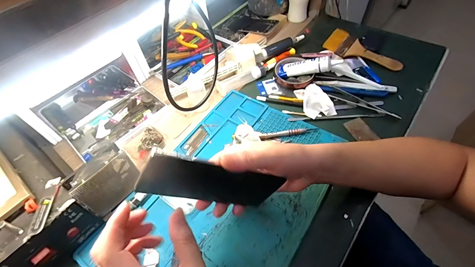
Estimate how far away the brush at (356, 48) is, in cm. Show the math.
Edges: (329, 36), (401, 70)
Physical size across the view ≈ 17.2 cm
Size in the image = √((401 − 329)² + (70 − 36)²) = 80 px
Focal length ≈ 240 px
Distance = focal length × physical size / size in the image = 240 × 17.2 / 80 = 51.6 cm
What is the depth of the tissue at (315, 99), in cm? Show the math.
Edges: (310, 83), (326, 116)
Physical size across the view ≈ 6.9 cm
Size in the image = √((326 − 310)² + (116 − 83)²) = 37 px
Distance = focal length × physical size / size in the image = 240 × 6.9 / 37 = 44.8 cm
